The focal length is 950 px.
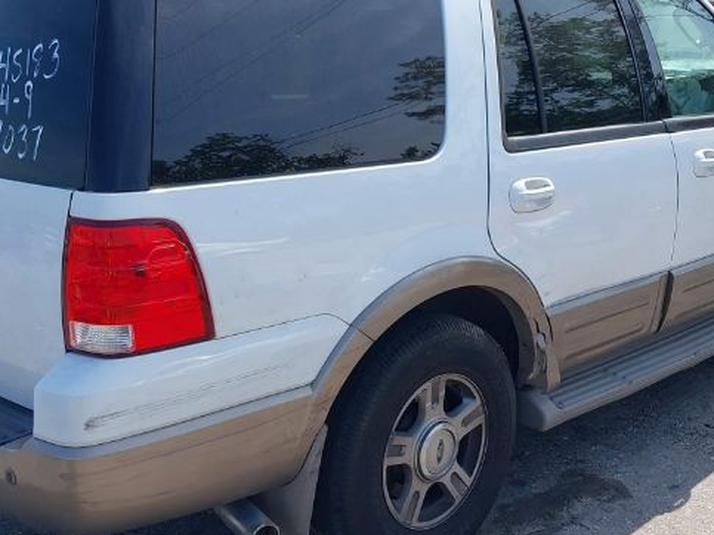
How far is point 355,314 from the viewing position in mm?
2718

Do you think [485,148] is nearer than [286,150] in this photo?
No

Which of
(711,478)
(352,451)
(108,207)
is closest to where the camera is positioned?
(108,207)

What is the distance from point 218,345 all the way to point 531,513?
5.56ft

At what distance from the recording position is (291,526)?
278 centimetres

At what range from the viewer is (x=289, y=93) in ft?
8.57

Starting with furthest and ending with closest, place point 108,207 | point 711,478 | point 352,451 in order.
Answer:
1. point 711,478
2. point 352,451
3. point 108,207

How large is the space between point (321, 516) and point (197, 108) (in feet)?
4.23

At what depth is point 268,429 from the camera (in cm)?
257

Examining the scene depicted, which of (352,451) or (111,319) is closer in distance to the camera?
(111,319)

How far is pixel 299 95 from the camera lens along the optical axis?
2.64m

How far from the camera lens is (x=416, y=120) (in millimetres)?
2922

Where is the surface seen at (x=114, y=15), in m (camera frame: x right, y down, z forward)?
(-0.59, -0.62, 2.32)

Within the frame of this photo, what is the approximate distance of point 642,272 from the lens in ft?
12.5

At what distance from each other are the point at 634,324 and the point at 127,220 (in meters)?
2.35

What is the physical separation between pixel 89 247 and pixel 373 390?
97 cm

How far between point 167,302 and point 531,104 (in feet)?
5.24

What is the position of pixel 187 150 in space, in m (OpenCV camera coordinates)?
(-0.43, -0.30, 2.39)

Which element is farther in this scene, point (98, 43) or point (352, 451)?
point (352, 451)

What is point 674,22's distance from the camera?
415cm

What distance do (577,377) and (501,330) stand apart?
503 millimetres

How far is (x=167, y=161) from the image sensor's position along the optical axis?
2.35 metres

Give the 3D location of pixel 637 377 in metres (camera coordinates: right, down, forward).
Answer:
(1.14, 0.45, 3.83)
